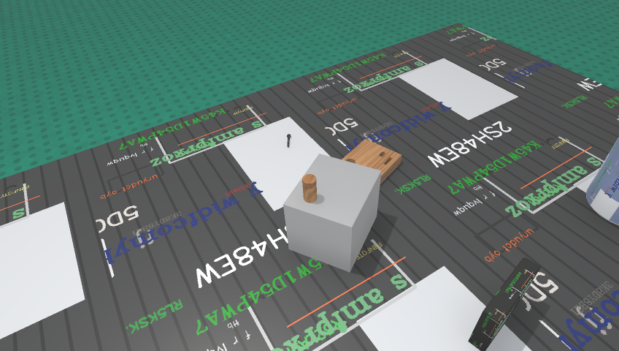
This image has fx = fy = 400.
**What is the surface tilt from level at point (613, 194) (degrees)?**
~90 deg

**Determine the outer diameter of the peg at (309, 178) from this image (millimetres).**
~13 millimeters

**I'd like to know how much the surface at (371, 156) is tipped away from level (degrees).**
~0 deg

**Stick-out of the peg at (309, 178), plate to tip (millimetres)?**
~26 millimeters

